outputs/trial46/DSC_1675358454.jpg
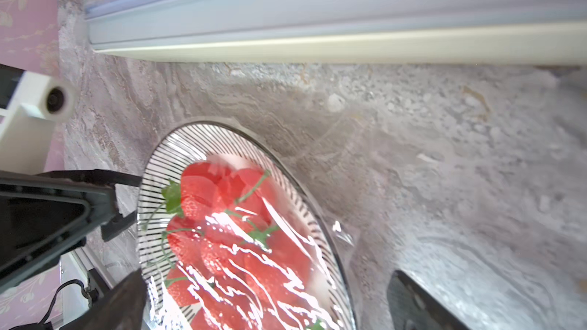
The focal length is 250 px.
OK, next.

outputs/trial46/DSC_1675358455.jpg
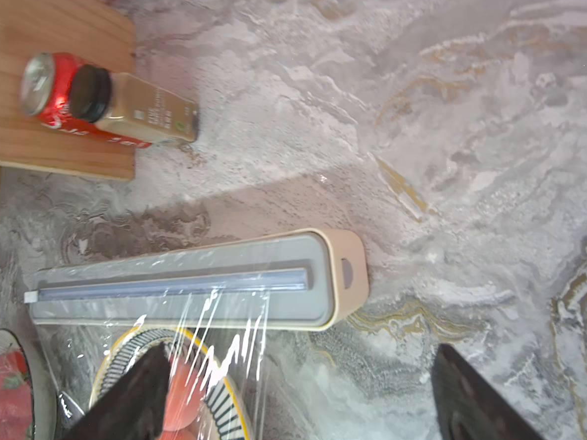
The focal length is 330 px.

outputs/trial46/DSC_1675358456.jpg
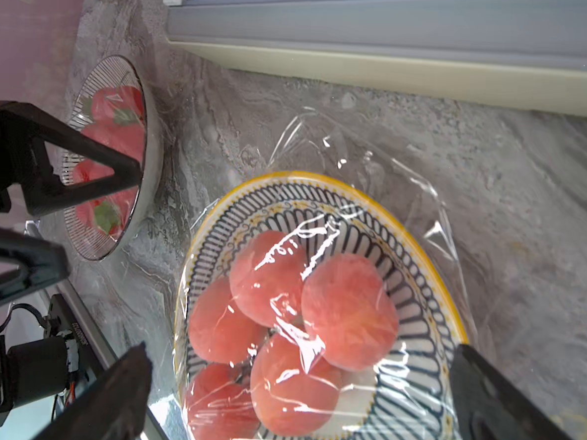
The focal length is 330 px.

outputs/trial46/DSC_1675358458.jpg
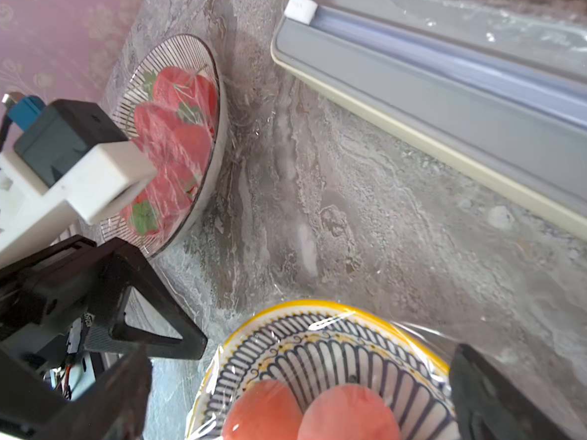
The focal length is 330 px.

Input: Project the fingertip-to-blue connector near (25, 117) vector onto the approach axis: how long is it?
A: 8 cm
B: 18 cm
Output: A
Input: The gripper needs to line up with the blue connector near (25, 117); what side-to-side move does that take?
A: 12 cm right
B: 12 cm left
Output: B
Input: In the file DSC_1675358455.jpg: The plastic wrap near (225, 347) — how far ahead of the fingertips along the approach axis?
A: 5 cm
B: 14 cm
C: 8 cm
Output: B
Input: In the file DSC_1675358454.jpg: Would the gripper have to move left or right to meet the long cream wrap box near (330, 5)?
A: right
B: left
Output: A
